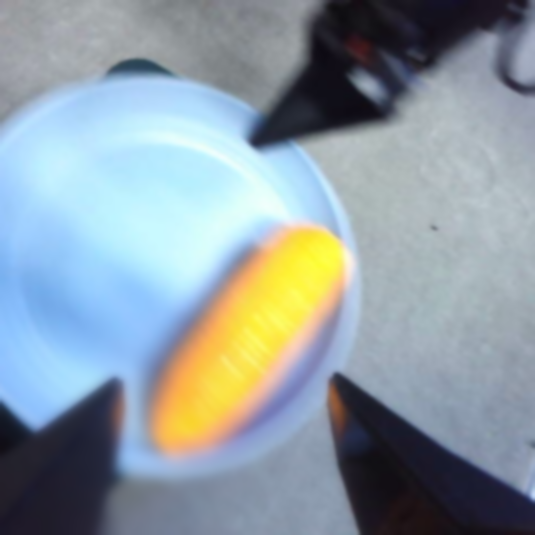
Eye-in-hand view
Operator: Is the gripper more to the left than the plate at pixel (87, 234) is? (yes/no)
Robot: no
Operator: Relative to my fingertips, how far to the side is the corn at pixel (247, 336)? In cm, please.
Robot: right 0.9 cm
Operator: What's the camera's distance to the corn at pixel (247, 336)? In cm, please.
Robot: 26.0 cm
